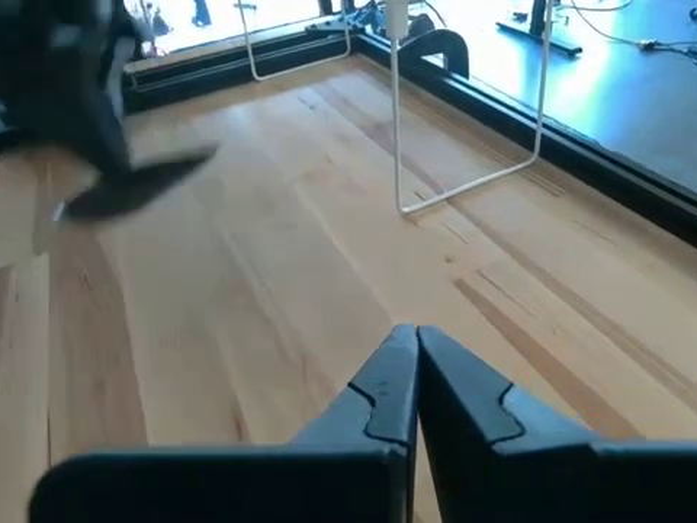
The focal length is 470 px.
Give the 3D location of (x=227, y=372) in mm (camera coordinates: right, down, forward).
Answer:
(-63, 58, 250)

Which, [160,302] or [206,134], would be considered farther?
[206,134]

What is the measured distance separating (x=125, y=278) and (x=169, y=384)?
10.1cm

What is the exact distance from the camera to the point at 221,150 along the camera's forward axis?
439 mm

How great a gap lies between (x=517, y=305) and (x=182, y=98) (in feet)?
1.481

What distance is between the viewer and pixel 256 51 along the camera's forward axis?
578 mm

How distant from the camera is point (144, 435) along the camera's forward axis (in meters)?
0.228

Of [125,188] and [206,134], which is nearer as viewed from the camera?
[125,188]

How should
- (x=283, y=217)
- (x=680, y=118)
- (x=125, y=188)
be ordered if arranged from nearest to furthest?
(x=283, y=217)
(x=125, y=188)
(x=680, y=118)

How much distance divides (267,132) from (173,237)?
0.159 meters

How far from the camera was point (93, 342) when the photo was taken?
10.95 inches

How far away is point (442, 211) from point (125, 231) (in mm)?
234

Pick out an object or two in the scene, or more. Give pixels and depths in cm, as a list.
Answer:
- dark blade (141, 180): 41.4 cm

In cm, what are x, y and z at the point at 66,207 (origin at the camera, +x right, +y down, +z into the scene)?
(-22.9, -4.4, 39.4)

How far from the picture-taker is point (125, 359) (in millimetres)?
265

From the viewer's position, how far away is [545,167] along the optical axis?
13.99 inches

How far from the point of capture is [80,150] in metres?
0.267

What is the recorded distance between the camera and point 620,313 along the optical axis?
24.4 centimetres
